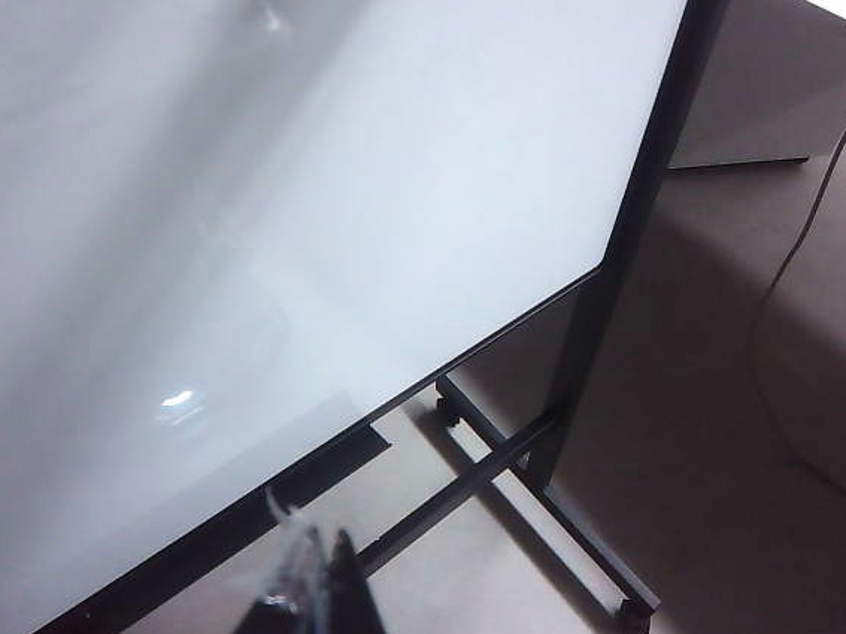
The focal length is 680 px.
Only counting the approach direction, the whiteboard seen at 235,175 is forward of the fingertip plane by 26.7 cm.
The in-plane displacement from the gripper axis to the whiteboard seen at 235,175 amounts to 7.3 cm left and 4.0 cm down.
